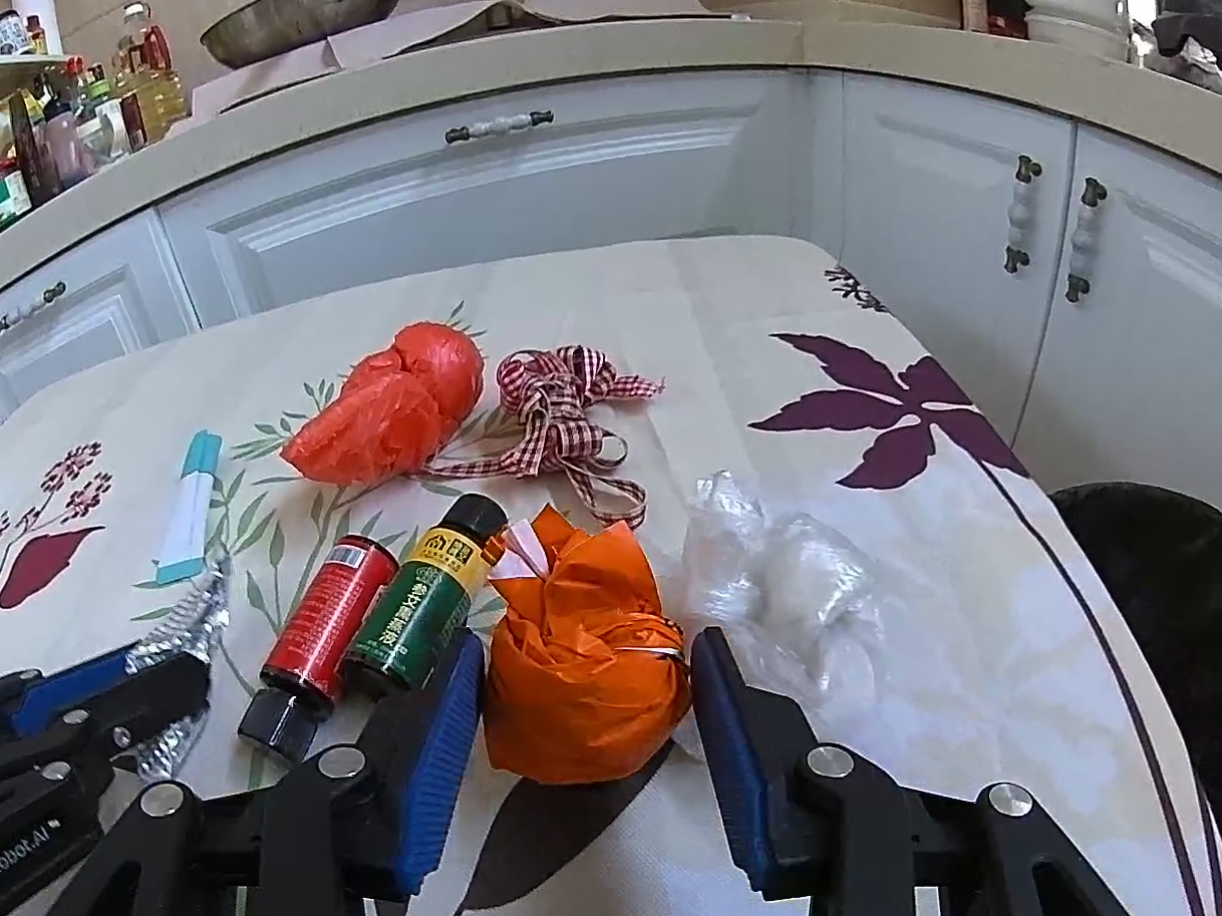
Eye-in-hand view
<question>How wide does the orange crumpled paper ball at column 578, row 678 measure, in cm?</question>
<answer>3.6 centimetres</answer>
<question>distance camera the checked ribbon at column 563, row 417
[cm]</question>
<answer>22.5 centimetres</answer>
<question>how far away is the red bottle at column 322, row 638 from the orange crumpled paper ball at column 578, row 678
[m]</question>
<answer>0.089 metres</answer>
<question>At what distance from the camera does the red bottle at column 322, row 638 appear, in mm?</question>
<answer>155 millimetres</answer>
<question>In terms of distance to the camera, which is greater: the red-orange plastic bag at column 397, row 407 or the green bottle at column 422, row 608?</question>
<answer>the red-orange plastic bag</answer>
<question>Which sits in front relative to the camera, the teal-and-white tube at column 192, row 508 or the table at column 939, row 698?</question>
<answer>the table</answer>
